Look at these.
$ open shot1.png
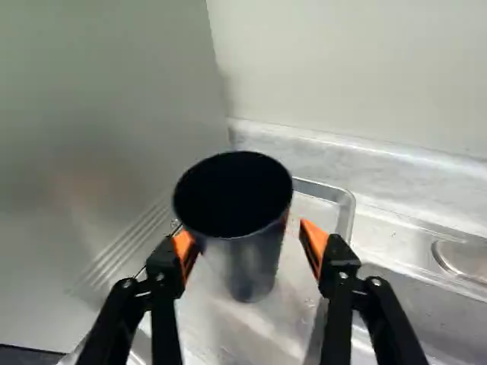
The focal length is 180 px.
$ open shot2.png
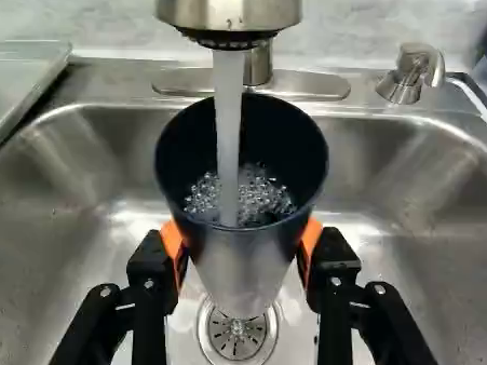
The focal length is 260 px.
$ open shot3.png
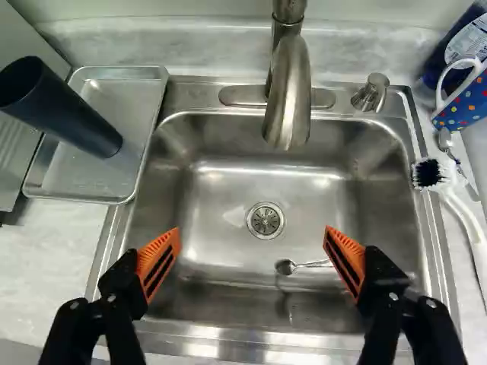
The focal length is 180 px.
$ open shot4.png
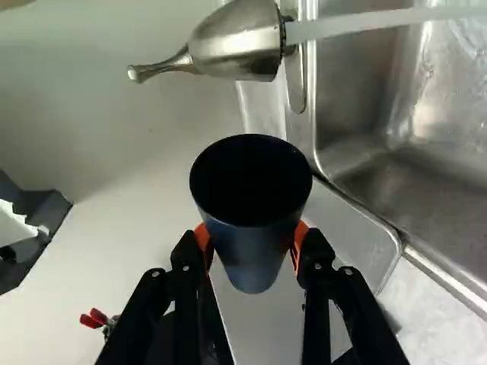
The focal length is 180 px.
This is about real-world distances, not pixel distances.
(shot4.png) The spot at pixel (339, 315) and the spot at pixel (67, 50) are 69.4 centimetres apart.
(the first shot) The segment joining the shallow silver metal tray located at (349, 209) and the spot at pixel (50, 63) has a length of 35.6 centimetres.
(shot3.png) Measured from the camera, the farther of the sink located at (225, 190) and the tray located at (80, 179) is the sink.
